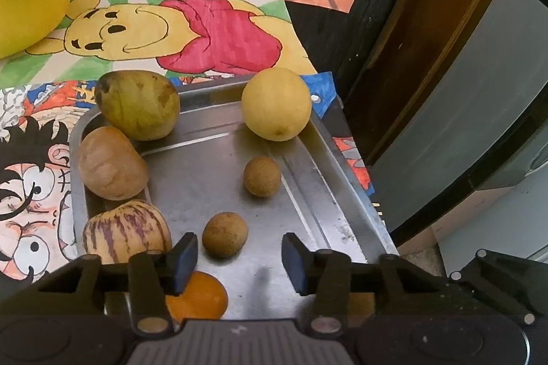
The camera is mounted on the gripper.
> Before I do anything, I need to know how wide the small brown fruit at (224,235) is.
1.2 inches
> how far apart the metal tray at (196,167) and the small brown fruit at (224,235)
2.6 inches
